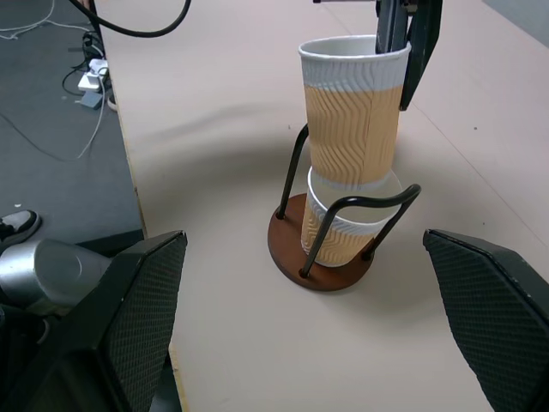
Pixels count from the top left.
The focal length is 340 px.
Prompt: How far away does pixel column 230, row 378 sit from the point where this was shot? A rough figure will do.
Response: 26 cm.

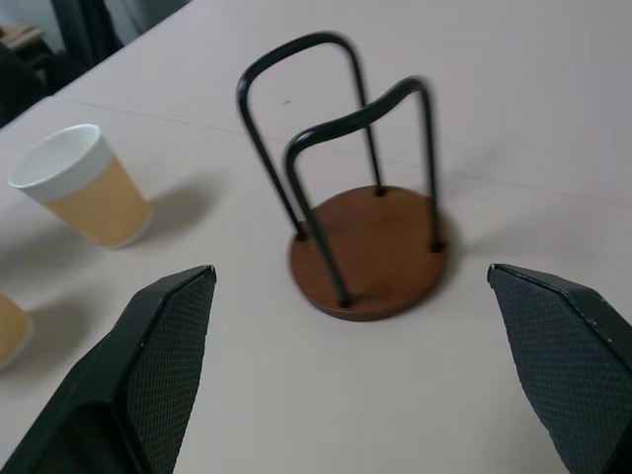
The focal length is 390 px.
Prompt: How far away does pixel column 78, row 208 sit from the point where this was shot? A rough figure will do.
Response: 30 cm.

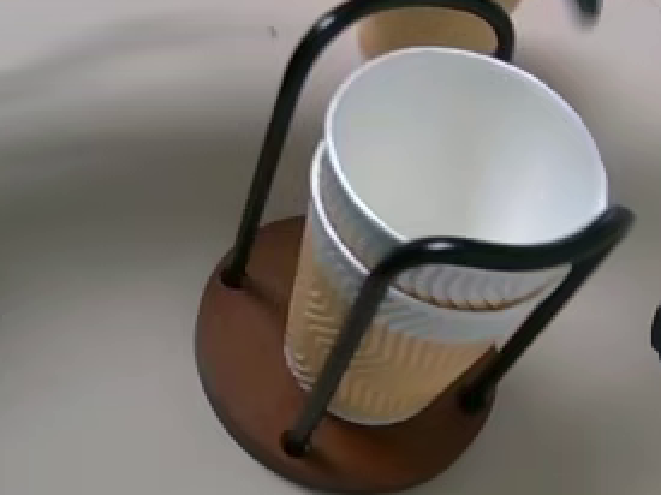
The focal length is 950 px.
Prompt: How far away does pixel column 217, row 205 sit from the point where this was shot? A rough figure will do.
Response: 36 cm.

